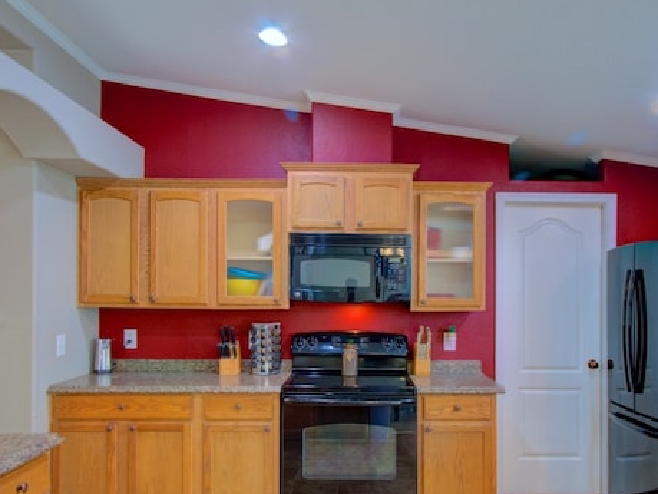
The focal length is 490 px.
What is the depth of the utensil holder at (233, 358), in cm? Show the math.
Opposite edges: (229, 342), (229, 376)
Actual span: about 22.1 cm
Apparent span = 376 - 342 = 34 px
Depth = focal length * actual span / apparent span = 490 * 22.1 / 34 = 318.5 cm
